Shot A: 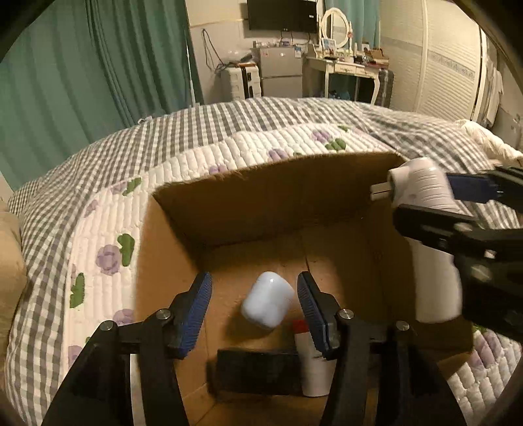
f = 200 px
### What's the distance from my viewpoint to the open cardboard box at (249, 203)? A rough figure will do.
Roughly 17 cm

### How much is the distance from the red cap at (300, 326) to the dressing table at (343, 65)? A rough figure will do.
Roughly 217 cm

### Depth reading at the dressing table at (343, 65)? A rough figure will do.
Roughly 135 cm

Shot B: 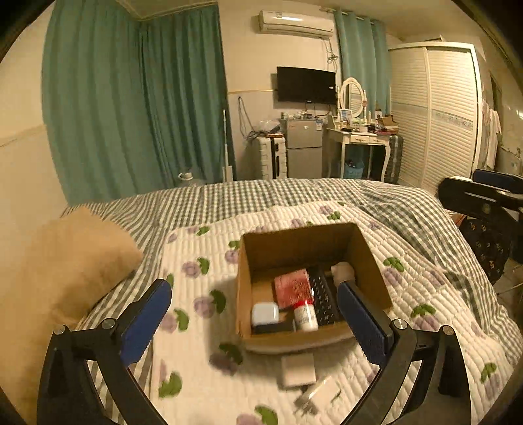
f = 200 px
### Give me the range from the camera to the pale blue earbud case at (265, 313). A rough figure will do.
Roughly 33 cm

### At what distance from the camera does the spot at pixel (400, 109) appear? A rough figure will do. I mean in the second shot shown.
Roughly 182 cm

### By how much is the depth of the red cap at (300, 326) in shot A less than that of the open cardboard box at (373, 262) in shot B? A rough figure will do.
13 cm

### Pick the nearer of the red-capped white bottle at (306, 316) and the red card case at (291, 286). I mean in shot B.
The red-capped white bottle

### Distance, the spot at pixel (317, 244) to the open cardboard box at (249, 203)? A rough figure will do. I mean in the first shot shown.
Roughly 10 cm

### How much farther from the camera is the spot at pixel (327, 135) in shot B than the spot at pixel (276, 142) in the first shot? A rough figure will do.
182 cm

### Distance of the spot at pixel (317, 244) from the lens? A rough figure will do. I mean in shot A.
Roughly 22 cm

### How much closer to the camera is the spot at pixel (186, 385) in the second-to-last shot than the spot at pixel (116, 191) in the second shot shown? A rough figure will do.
112 cm

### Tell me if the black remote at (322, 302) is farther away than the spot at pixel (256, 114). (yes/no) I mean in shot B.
No

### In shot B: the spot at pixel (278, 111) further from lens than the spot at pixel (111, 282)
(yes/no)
Yes

